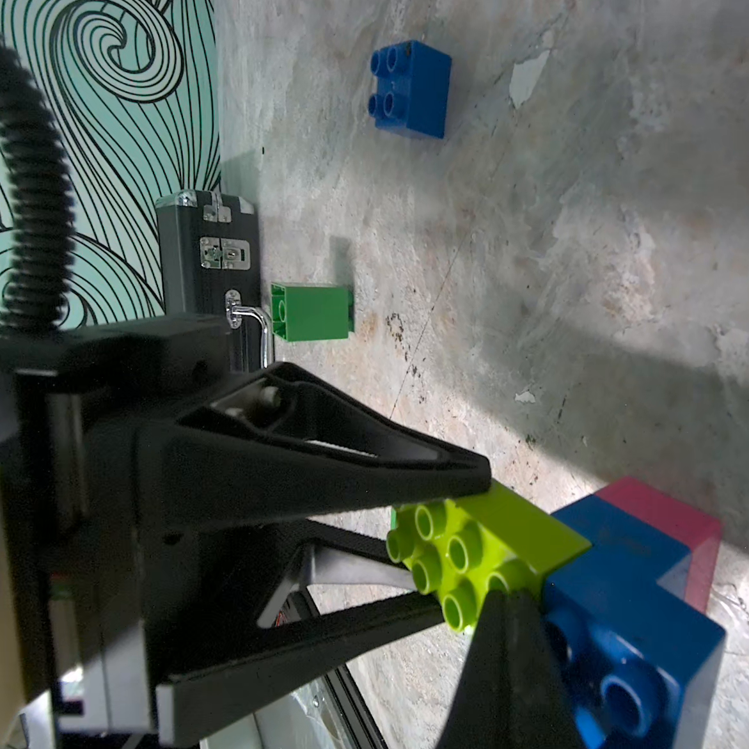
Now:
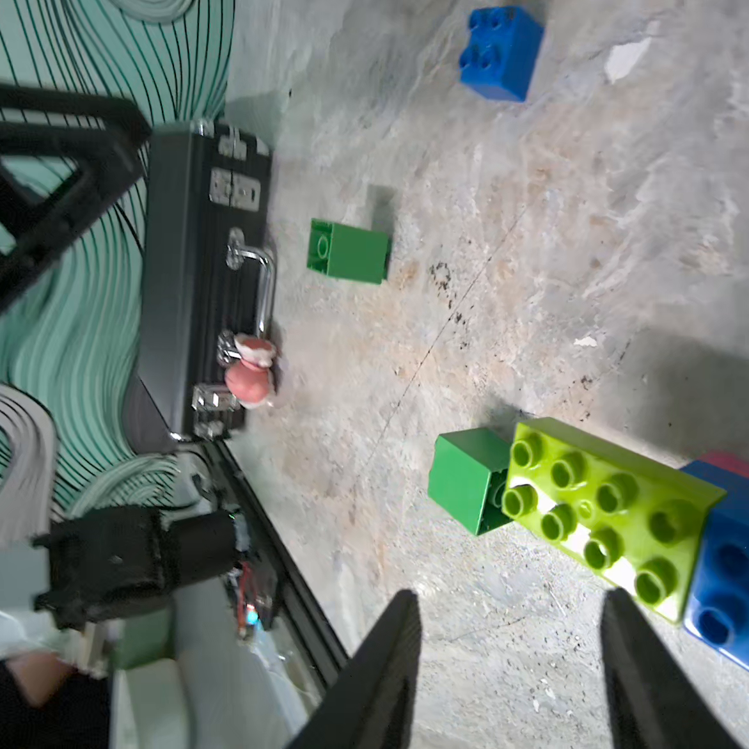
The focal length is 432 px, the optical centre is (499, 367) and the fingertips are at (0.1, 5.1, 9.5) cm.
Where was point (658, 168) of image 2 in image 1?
[570, 199]
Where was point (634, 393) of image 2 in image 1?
[575, 456]
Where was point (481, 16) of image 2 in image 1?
[381, 57]
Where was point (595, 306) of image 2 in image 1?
[529, 357]
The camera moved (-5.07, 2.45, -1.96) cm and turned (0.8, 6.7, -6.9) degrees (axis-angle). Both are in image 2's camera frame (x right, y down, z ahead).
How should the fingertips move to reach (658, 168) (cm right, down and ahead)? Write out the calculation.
In image 1: (570, 199)
Lens distortion: small
Corrected for the turn = (570, 199) rotated by (-0.8, -6.7, 6.9) degrees = (538, 215)
Shift in x = 538 - 658 = -120 px
Pixels from centre = 538 - 499 = 39 px
Depth = (focal length × move right - pixels from centre × move ahead) / shift = (432 × (-5.07) - 39 × (-1.96)) / (-120) = (-2190.24 - (-76.44)) / (-120) = -2113.8 / (-120) = 17.6 cm
Right of the camera ≈ 6.4 cm
Down from the camera ≈ -7.5 cm
From the fingertips = (right, down, depth) - fingertips = (6.4, -7.5, 17.6) - (0.1, 5.1, 9.5) = (6.3, -12.6, 8.1) cm
Between the fingers? no
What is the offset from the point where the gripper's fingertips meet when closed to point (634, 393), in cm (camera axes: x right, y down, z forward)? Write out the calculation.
In image 1: (575, 456)
Lens distortion: small
Corrected for the turn = (575, 456) rotated by (-0.8, -6.7, 6.9) degrees = (513, 467)
Shift in x = 513 - 634 = -121 px
Pixels from centre = 513 - 499 = 14 px
Depth = (focal length × move right - pixels from centre × move ahead) / shift = (432 × (-5.07) - 14 × (-1.96)) / (-121) = (-2190.24 - (-27.44)) / (-121) = -2162.8 / (-121) = 17.9 cm
Right of the camera = (x - centre x) × depth / focal length = (634 - 499) × 17.9 / 432 = 5.6 cm
Down from the camera = (y - centre y) × depth / focal length = (393 - 367) × 17.9 / 432 = 1.1 cm
From the fingertips = (right, down, depth) - fingertips = (5.6, 1.1, 17.9) - (0.1, 5.1, 9.5) = (5.5, -4.0, 8.4) cm
Between the fingers? no
